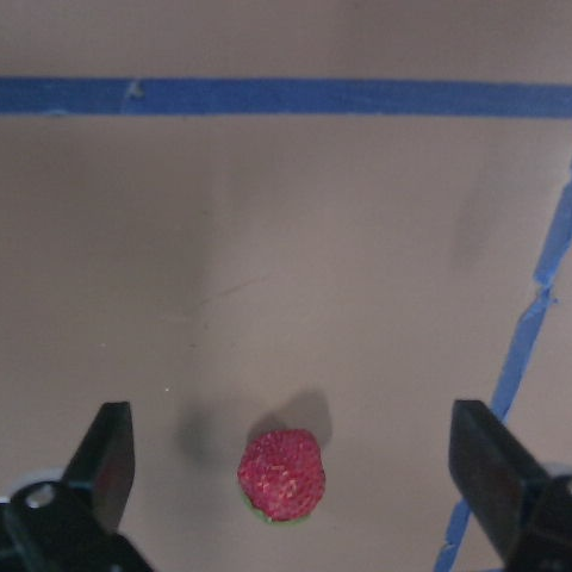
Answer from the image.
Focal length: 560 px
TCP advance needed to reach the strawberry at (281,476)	1.0 inches.
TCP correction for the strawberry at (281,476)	Left 0.0 inches / down 1.3 inches.
